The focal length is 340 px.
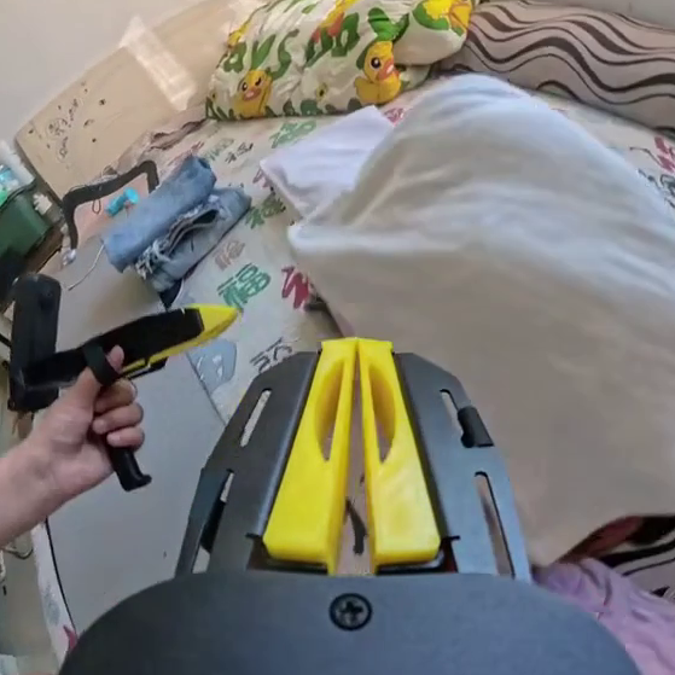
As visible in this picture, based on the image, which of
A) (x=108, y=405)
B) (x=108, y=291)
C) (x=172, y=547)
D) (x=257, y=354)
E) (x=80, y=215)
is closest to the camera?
(x=108, y=405)

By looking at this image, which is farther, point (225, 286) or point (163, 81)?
point (163, 81)

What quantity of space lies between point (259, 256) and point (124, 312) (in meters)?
0.350

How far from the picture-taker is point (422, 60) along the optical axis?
0.818 metres

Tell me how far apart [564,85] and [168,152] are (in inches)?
59.98

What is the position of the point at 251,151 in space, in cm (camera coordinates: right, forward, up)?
(-25.7, 91.0, 54.9)

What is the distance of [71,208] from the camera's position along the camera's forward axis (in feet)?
3.922

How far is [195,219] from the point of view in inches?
22.87

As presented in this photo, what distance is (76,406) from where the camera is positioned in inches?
8.23

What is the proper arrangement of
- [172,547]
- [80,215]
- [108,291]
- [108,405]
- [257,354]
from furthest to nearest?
[80,215], [108,291], [257,354], [172,547], [108,405]

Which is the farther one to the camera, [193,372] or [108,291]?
[108,291]

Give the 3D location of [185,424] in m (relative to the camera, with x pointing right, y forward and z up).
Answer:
(-0.206, 0.423, -0.114)

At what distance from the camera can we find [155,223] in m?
0.569

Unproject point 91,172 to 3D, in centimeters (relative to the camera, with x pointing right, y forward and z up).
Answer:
(-138.5, 149.7, 93.4)

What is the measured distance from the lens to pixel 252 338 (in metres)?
0.484

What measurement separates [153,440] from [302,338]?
0.839 ft

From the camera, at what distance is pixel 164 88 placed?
1446 millimetres

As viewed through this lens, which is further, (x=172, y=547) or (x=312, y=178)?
(x=312, y=178)

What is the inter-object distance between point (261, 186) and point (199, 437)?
580 millimetres

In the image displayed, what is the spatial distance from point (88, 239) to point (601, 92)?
5.406 ft

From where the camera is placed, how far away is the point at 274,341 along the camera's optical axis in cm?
46.7

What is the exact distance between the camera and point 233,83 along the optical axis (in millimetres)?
1047

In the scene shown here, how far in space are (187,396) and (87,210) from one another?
1.344m
